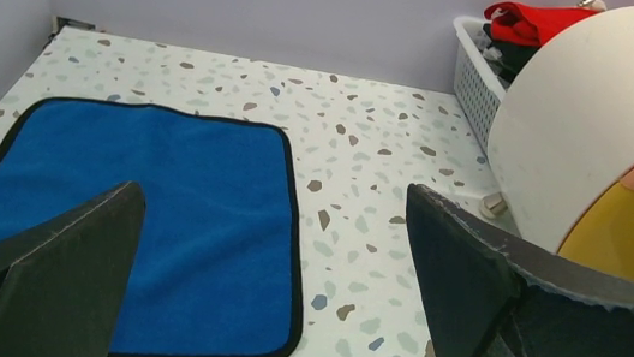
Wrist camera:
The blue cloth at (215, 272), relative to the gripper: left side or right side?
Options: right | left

left

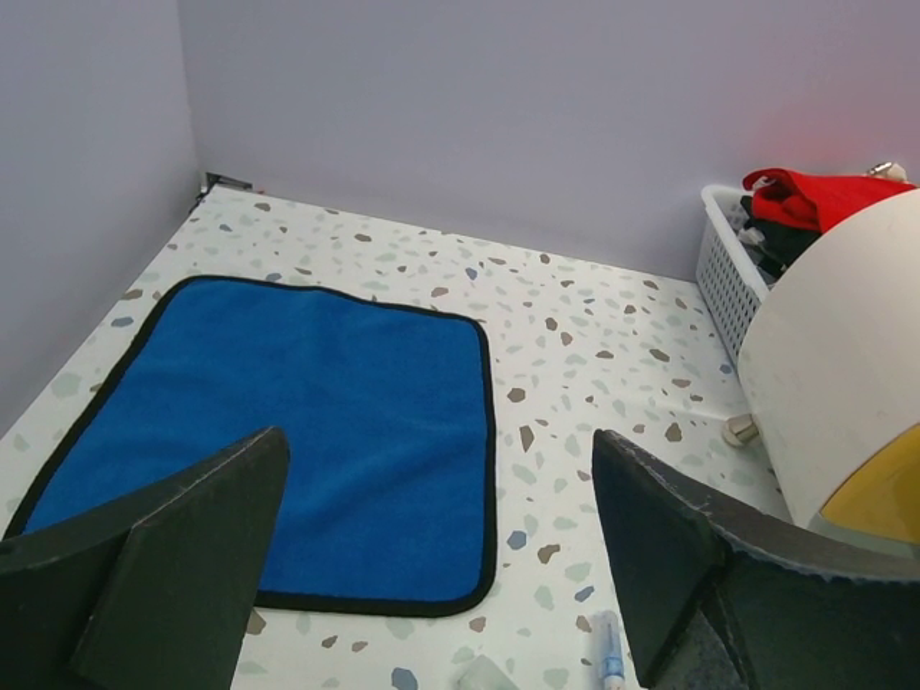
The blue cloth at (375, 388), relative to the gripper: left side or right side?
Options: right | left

left

